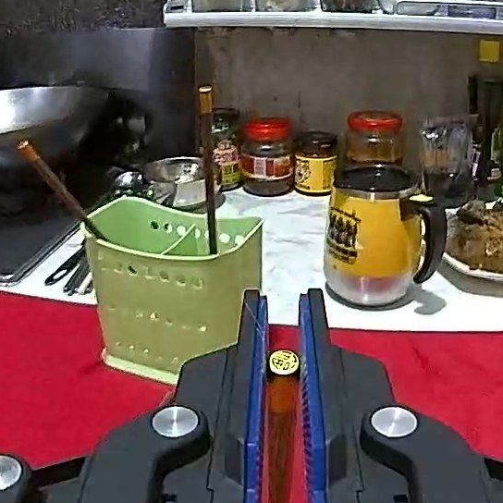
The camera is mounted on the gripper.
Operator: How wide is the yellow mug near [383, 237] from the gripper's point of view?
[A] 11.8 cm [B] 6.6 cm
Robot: [A] 11.8 cm
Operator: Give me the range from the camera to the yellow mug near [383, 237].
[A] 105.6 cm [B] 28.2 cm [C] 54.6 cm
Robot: [C] 54.6 cm
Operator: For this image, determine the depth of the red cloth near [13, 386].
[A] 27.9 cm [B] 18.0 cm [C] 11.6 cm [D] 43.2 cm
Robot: [D] 43.2 cm
